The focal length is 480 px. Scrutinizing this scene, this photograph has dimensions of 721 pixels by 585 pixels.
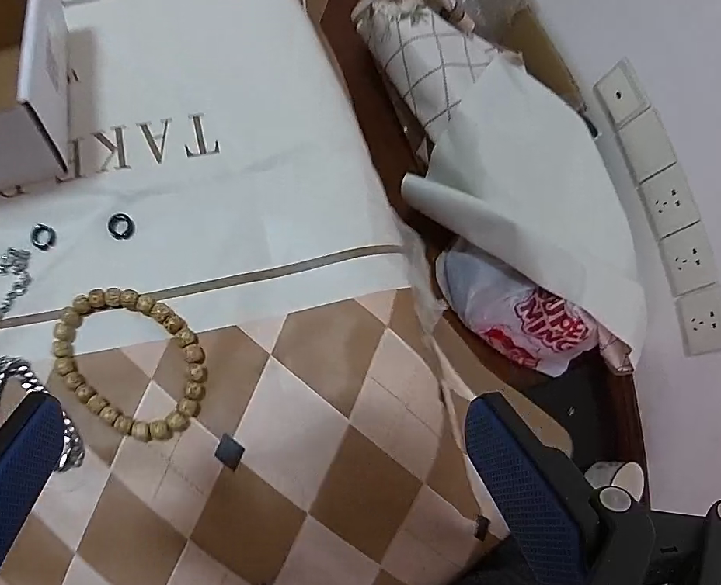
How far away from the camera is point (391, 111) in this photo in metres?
0.84

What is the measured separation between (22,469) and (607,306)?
2.093ft

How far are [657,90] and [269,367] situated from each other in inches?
26.54

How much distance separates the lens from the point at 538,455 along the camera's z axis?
0.287 feet

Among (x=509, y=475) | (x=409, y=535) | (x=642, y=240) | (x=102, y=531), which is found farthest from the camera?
(x=642, y=240)

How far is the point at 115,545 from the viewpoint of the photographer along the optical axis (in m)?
0.19

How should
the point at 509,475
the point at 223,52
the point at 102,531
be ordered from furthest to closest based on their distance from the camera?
1. the point at 223,52
2. the point at 102,531
3. the point at 509,475

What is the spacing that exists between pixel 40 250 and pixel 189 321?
0.302ft

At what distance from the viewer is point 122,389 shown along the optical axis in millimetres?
211

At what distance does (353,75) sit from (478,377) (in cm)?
69.8

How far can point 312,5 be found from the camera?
41.4 cm

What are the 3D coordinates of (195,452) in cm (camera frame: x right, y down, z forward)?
(-7.7, 7.9, 21.4)

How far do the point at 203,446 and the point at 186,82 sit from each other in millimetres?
209

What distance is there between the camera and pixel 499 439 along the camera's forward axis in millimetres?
99

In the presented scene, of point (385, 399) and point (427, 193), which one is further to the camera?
point (427, 193)

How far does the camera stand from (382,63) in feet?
2.19

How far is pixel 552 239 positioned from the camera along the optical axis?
59.6 cm

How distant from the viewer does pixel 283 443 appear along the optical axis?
0.23 m

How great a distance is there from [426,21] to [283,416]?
630mm

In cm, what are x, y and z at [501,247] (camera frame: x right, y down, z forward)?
(19.0, -5.7, 62.2)

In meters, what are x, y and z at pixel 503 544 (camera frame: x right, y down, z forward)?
(0.091, 0.149, 0.250)

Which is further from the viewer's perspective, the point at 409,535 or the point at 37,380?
the point at 409,535
